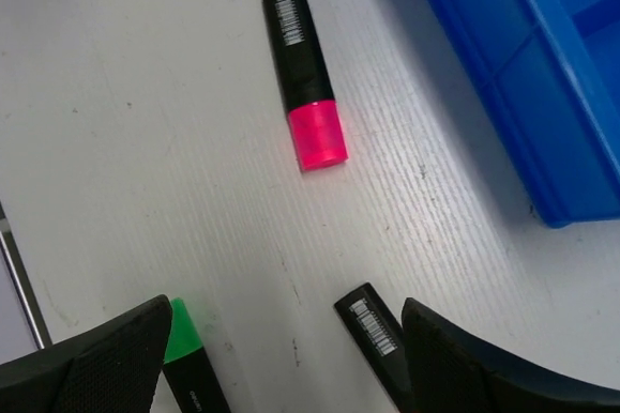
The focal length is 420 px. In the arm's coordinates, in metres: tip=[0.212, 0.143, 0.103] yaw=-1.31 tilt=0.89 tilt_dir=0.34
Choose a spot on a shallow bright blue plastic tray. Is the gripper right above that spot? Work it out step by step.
Shallow bright blue plastic tray: at (555, 64)
Going straight down, the gripper lands at: (306, 289)
Gap right in the picture ≈ 0.098 m
Gap up in the picture ≈ 0.090 m
Picture right, in the arm's axes = (cos(yaw), sin(yaw)) = (cos(-1.31), sin(-1.31)) = (0.258, -0.966)
Picture up, in the arm's axes = (-sin(yaw), cos(yaw)) = (0.966, 0.258)
Move = gap right × picture right + gap up × picture up = 0.098 × (0.258, -0.966) + 0.090 × (0.966, 0.258) = (0.112, -0.071) m
Goal = tip + move = (0.212, 0.143) + (0.112, -0.071) = (0.324, 0.072) m
Distance to move = √(0.112² + (-0.071)²) = 0.133 m
Lined up (within 0.02 m)? 0.133 ≥ 0.02, so no
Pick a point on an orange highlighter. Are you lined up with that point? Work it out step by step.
Orange highlighter: at (374, 329)
Going straight down, the gripper lands at: (306, 289)
Gap right in the picture ≈ 0.038 m
Gap up in the picture ≈ -0.020 m
Picture right, in the arm's axes = (cos(yaw), sin(yaw)) = (cos(-1.31), sin(-1.31)) = (0.258, -0.966)
Picture up, in the arm's axes = (-sin(yaw), cos(yaw)) = (0.966, 0.258)
Move = gap right × picture right + gap up × picture up = 0.038 × (0.258, -0.966) + (-0.020) × (0.966, 0.258) = (-0.010, -0.042) m
Goal = tip + move = (0.212, 0.143) + (-0.010, -0.042) = (0.202, 0.101) m
Distance to move = √((-0.010)² + (-0.042)²) = 0.043 m
Lined up (within 0.02 m)? 0.043 ≥ 0.02, so no
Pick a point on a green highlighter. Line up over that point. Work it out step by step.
Green highlighter: at (188, 371)
Going straight down, the gripper lands at: (306, 289)
Gap right in the picture ≈ -0.064 m
Gap up in the picture ≈ -0.047 m
Picture right, in the arm's axes = (cos(yaw), sin(yaw)) = (cos(-1.31), sin(-1.31)) = (0.258, -0.966)
Picture up, in the arm's axes = (-sin(yaw), cos(yaw)) = (0.966, 0.258)
Move = gap right × picture right + gap up × picture up = -0.064 × (0.258, -0.966) + (-0.047) × (0.966, 0.258) = (-0.062, 0.050) m
Goal = tip + move = (0.212, 0.143) + (-0.062, 0.050) = (0.150, 0.193) m
Distance to move = √((-0.062)² + 0.050²) = 0.080 m
Lined up to begin with (within 0.02 m)? 0.080 ≥ 0.02, so no
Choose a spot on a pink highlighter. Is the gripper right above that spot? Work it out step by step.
Pink highlighter: at (300, 66)
Going straight down, the gripper lands at: (306, 289)
Gap right in the picture ≈ -0.003 m
Gap up in the picture ≈ 0.120 m
Picture right, in the arm's axes = (cos(yaw), sin(yaw)) = (cos(-1.31), sin(-1.31)) = (0.258, -0.966)
Picture up, in the arm's axes = (-sin(yaw), cos(yaw)) = (0.966, 0.258)
Move = gap right × picture right + gap up × picture up = -0.003 × (0.258, -0.966) + 0.120 × (0.966, 0.258) = (0.115, 0.034) m
Goal = tip + move = (0.212, 0.143) + (0.115, 0.034) = (0.327, 0.177) m
Distance to move = √(0.115² + 0.034²) = 0.120 m
Lined up (within 0.02 m)? 0.120 ≥ 0.02, so no
